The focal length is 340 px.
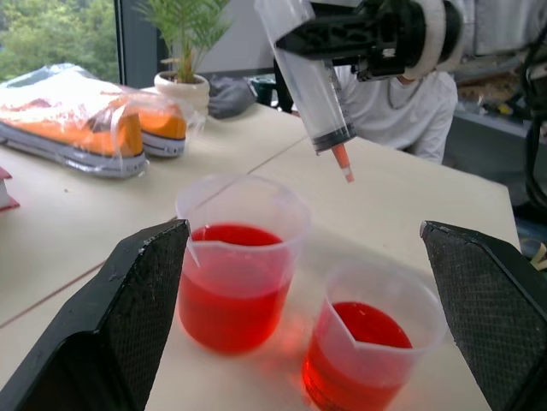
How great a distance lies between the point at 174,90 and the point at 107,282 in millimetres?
540

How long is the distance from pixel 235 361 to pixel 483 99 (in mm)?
1502

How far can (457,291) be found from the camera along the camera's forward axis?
81mm

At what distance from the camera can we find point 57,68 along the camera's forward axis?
0.508 meters

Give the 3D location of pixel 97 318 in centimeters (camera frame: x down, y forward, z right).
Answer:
(1.9, 5.7, -3.0)

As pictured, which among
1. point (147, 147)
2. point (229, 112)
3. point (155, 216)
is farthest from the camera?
point (229, 112)

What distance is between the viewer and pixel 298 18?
22.6 centimetres

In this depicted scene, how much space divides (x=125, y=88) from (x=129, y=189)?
0.464ft

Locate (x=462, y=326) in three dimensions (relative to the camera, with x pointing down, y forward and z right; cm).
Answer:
(2.9, 8.0, 4.5)

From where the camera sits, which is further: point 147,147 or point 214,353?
point 147,147

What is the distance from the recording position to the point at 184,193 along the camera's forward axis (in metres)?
0.245

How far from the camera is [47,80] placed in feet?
1.548

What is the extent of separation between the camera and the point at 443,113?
1034 mm

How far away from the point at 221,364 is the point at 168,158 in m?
0.323

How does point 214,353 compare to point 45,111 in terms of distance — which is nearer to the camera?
point 214,353

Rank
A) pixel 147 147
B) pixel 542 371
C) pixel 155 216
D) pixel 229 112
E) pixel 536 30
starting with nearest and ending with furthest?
1. pixel 542 371
2. pixel 536 30
3. pixel 155 216
4. pixel 147 147
5. pixel 229 112

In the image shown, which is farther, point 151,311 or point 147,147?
point 147,147

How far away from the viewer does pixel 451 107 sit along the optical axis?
3.394 ft

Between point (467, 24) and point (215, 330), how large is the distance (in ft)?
0.911

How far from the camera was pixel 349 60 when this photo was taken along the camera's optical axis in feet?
0.805

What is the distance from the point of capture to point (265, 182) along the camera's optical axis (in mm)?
259

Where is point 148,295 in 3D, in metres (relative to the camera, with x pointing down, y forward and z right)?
(0.019, 0.071, -0.026)

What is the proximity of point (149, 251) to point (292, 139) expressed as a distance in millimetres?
580
